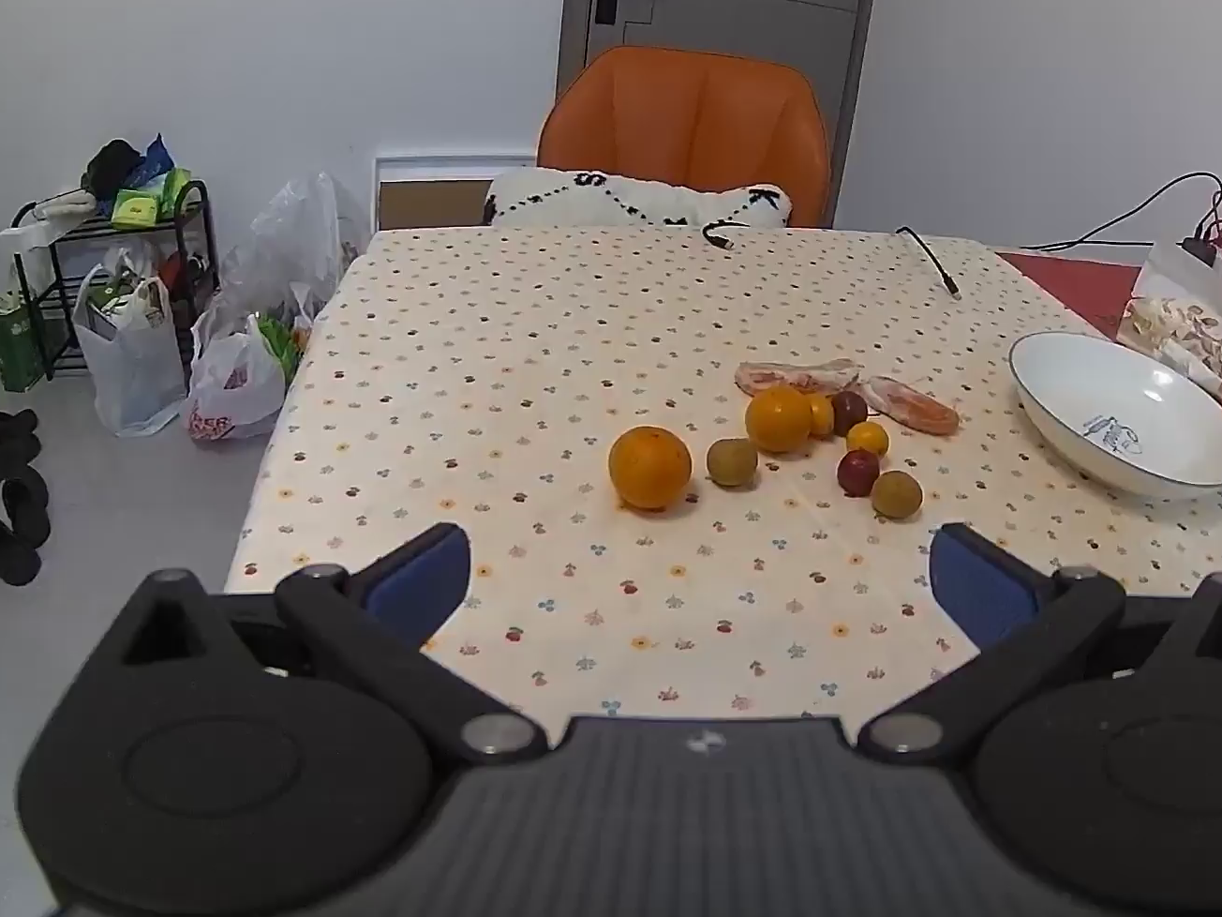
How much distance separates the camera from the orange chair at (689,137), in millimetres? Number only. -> 1139
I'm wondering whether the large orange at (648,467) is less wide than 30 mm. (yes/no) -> no
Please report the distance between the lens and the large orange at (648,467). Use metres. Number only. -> 0.333
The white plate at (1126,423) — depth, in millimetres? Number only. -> 472
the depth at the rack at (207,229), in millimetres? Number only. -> 1555
